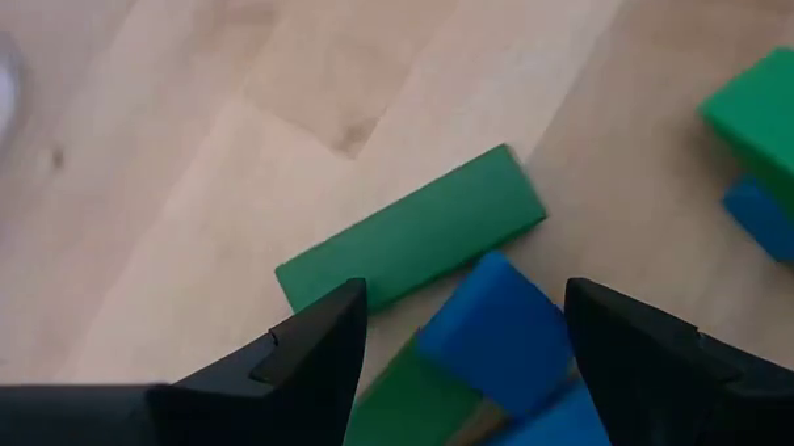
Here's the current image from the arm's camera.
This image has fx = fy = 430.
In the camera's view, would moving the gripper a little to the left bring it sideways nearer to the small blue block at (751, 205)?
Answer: No
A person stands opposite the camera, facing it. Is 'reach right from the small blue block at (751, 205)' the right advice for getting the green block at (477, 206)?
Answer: Yes
